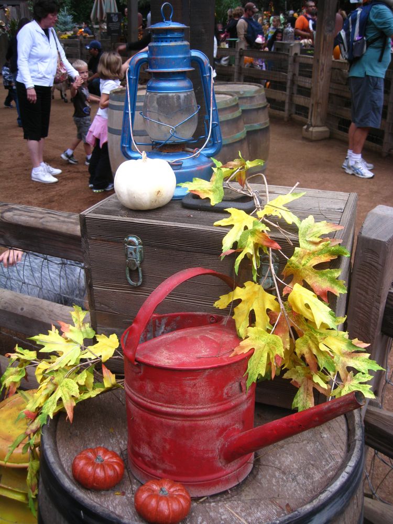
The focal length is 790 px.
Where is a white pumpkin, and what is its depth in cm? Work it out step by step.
Pixel: (144, 183)
Opposite edges: (115, 186), (175, 180)
Span in the image = √((175 - 115)² + (186 - 180)²) = 60 px
True span ≈ 11.7 cm
Distance from the camera = focal length × true span / span in the image = 790 × 11.7 / 60 = 154.1 cm
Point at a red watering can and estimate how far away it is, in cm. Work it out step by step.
Pixel: (199, 397)
Opposite edges: (140, 309), (247, 472)
Span in the image = √((247 - 140)² + (472 - 309)²) = 195 px
True span ≈ 32.7 cm
Distance from the camera = focal length × true span / span in the image = 790 × 32.7 / 195 = 132.5 cm
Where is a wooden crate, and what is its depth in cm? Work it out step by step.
Pixel: (181, 251)
Opposite edges: (86, 270), (352, 217)
Span in the image = √((352 - 86)² + (270 - 217)²) = 271 px
True span ≈ 52.8 cm
Distance from the camera = focal length × true span / span in the image = 790 × 52.8 / 271 = 153.9 cm
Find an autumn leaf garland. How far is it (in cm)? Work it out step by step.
Pixel: (304, 308)
Opposite edges: (228, 163), (335, 396)
Span in the image = √((335 - 228)² + (396 - 163)²) = 256 px
True span ≈ 44.0 cm
Distance from the camera = focal length × true span / span in the image = 790 × 44.0 / 256 = 135.8 cm
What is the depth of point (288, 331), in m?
1.346
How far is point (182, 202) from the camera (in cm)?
159.1
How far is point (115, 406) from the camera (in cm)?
158.2
